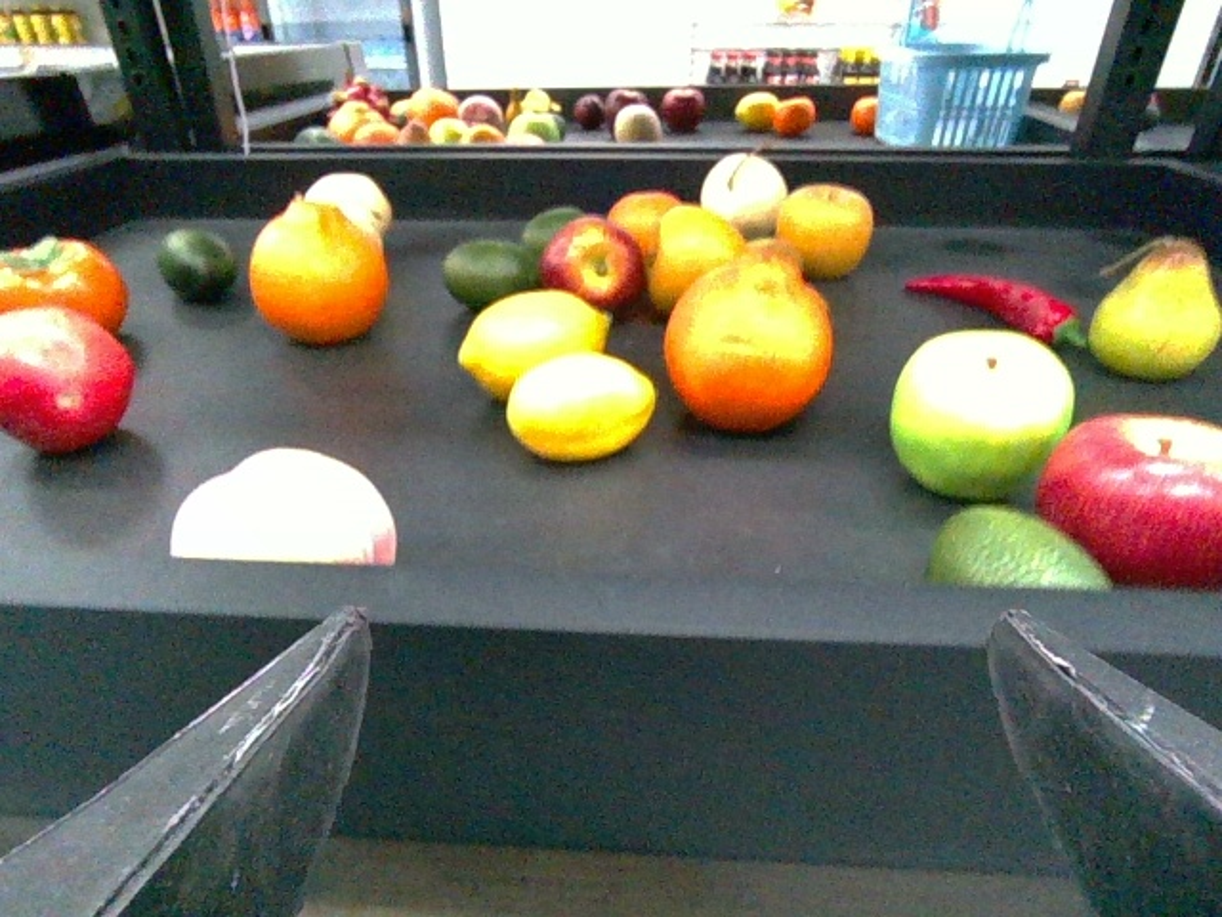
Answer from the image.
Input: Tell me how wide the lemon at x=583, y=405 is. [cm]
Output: 8.1 cm
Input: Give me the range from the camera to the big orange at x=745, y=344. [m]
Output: 0.398 m
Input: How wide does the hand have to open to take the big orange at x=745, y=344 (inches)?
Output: 3.8 in
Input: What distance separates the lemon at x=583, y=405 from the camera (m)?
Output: 0.395 m
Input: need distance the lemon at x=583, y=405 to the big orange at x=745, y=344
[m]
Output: 0.091 m
